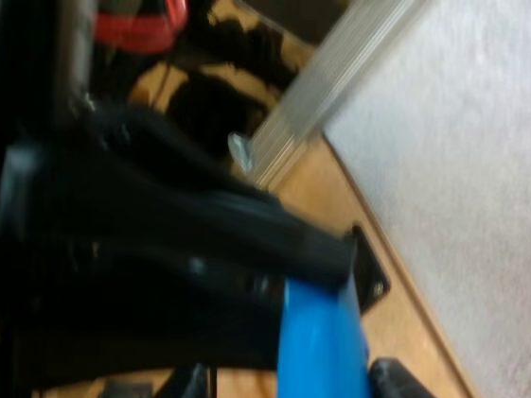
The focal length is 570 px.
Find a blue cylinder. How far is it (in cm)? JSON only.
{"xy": [324, 389], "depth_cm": 10.1}
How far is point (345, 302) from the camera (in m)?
0.13
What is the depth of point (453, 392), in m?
0.36
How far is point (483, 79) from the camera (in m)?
0.42
